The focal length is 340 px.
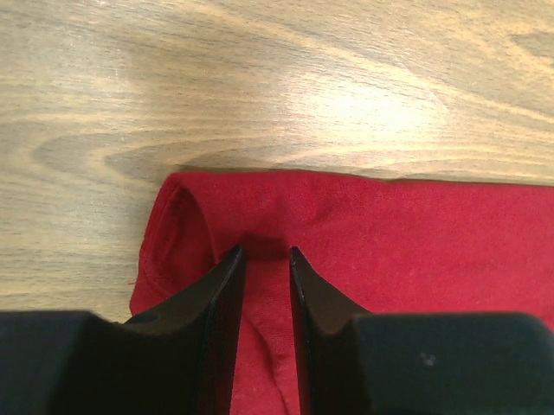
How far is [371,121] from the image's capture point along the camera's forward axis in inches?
5.88

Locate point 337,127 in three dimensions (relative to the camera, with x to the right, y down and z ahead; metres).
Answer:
(0.025, -0.036, 0.146)

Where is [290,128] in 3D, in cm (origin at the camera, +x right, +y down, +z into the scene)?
(0.5, -3.5, 14.1)

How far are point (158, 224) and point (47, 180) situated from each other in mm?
43

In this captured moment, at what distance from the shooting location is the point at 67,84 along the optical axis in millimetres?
116

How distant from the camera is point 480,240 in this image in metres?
0.185

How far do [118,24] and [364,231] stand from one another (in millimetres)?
131

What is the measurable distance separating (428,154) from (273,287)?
9.9 cm

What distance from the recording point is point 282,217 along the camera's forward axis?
5.85 inches

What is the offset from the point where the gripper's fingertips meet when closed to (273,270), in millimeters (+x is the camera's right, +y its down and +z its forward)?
(3, 9, 9)

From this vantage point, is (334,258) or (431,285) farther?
(431,285)

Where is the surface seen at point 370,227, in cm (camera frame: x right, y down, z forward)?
(4.4, 0.8, 16.4)

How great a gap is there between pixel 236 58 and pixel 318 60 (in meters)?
0.033

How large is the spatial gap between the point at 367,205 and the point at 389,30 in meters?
0.074

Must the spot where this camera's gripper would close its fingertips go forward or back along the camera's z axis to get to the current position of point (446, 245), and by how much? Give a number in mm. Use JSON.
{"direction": "forward", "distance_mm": 31}

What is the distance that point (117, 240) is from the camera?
138mm

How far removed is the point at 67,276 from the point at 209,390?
93mm

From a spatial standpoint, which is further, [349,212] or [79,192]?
[349,212]

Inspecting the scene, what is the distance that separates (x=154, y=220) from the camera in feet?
0.442

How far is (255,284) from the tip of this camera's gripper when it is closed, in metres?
0.018

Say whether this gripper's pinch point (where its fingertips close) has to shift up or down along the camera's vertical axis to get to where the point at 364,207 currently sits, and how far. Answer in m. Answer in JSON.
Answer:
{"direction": "up", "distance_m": 0.021}

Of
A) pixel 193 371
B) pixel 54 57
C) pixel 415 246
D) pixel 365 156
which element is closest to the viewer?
pixel 193 371

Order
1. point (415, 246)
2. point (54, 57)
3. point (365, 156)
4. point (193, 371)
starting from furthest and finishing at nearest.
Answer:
point (415, 246) > point (365, 156) > point (54, 57) > point (193, 371)

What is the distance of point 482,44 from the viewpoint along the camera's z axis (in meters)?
0.150

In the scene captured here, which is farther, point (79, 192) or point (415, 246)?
point (415, 246)

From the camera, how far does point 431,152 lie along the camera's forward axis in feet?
0.533

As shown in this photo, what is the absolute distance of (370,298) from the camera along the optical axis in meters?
0.178
